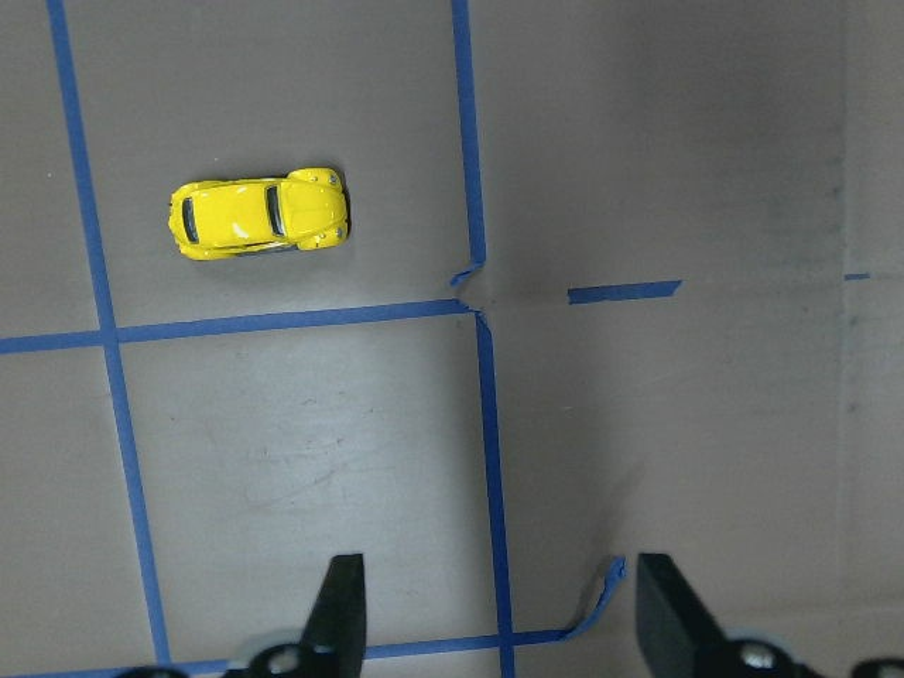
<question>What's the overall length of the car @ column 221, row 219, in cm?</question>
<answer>10.6 centimetres</answer>
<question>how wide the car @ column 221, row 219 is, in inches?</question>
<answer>1.7 inches</answer>
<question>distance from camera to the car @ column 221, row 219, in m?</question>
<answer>0.379 metres</answer>
